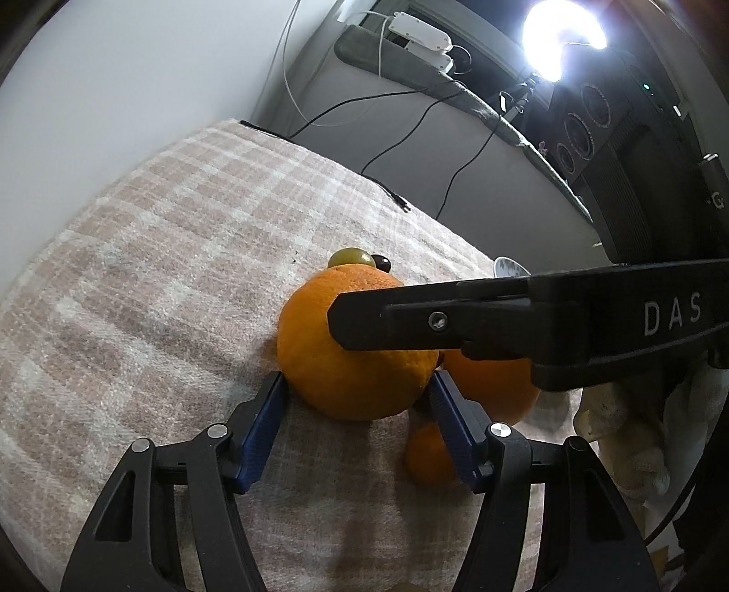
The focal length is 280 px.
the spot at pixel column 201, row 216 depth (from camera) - 15.8 centimeters
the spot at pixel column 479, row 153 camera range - 48.9 centimeters
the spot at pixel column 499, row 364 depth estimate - 13.3 centimeters
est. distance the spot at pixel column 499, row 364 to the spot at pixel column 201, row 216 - 20.1 centimeters
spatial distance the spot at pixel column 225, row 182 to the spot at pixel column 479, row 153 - 51.4 centimeters
